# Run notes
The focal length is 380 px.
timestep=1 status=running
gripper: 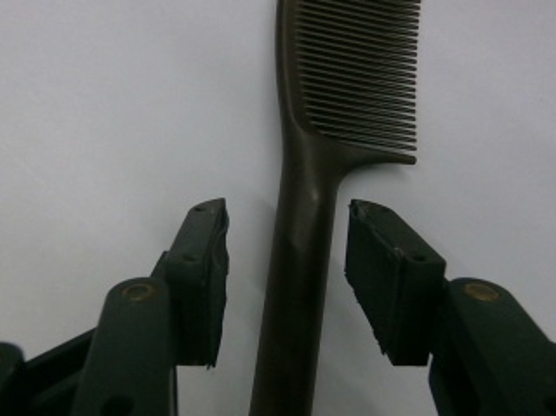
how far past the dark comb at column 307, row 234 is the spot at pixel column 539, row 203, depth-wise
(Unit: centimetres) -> 2.3 centimeters
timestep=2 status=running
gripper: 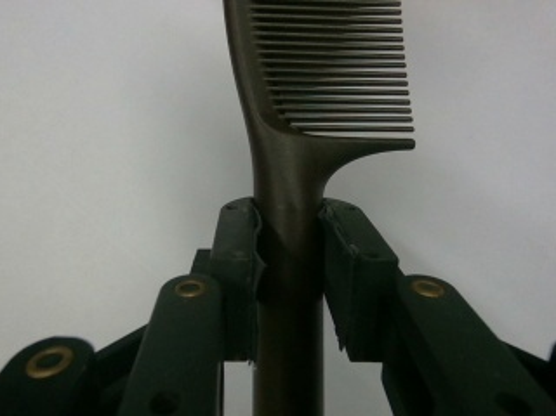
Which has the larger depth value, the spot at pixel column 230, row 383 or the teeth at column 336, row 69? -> the spot at pixel column 230, row 383
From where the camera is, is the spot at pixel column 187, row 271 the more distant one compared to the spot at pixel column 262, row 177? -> yes
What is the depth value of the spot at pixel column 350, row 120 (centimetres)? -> 8.6 centimeters
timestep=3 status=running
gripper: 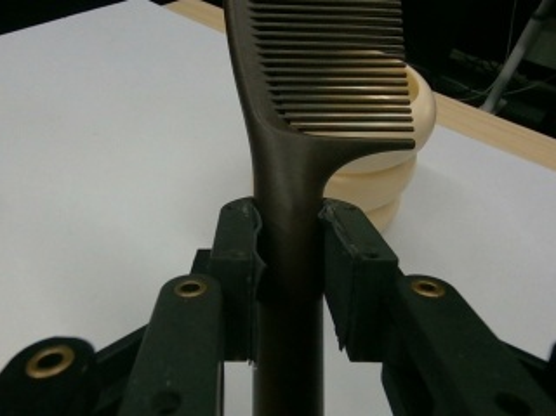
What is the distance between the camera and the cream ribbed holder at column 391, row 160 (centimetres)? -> 19.8 centimeters
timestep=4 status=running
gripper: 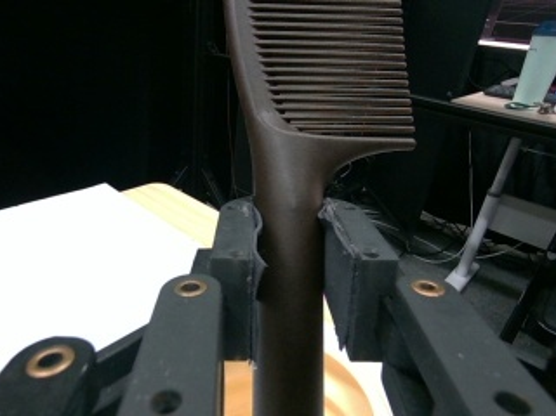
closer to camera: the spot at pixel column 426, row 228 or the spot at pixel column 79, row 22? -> the spot at pixel column 79, row 22
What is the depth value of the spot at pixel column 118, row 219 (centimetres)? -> 45.8 centimeters
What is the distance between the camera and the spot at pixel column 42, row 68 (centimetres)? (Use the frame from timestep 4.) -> 103.5 centimeters
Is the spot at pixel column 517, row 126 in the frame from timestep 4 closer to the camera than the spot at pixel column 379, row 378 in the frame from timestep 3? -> no
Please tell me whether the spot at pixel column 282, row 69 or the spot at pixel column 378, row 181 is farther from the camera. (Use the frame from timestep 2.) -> the spot at pixel column 378, row 181
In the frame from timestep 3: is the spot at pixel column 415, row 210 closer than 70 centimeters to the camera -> yes
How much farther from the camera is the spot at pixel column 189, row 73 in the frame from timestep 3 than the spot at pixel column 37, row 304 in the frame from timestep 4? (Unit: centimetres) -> 8.3 centimeters
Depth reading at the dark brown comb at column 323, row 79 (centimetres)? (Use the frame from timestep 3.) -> 8.7 centimeters
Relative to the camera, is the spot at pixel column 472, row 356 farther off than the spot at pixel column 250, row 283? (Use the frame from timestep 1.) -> no
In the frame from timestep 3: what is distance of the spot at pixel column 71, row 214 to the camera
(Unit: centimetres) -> 25.5 centimeters
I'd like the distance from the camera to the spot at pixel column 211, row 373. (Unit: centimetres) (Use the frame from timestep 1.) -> 12.4 centimeters
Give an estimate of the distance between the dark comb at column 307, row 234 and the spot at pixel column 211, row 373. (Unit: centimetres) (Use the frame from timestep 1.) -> 5.7 centimeters
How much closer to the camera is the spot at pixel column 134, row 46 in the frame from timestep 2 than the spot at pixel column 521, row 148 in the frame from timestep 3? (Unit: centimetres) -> 18.1 centimeters
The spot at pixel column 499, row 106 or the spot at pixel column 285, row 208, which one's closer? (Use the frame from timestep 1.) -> the spot at pixel column 285, row 208
